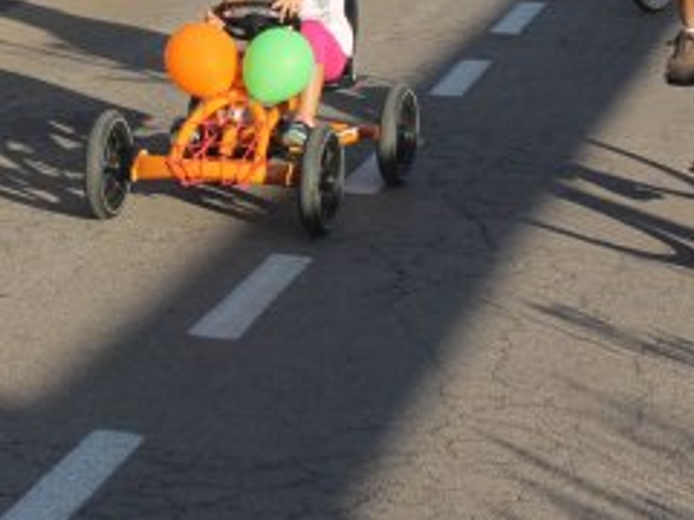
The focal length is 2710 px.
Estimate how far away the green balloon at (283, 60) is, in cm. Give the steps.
Edges: (279, 25), (279, 104)
Actual span ≈ 26.8 cm
Span in pixels = 104 − 25 = 79 px
Depth = focal length × actual span / span in pixels = 2710 × 26.8 / 79 = 919.3 cm
